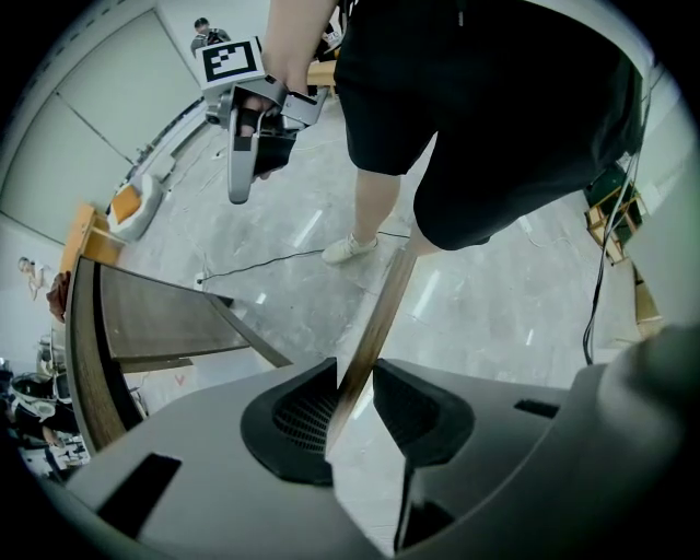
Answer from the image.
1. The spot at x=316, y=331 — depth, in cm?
~73.9cm
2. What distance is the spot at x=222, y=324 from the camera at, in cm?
~52.0cm
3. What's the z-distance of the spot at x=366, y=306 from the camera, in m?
~0.742m
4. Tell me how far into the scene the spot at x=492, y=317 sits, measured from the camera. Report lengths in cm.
~65.2cm
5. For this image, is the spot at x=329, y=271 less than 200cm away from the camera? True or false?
true
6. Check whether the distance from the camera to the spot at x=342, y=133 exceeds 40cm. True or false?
true
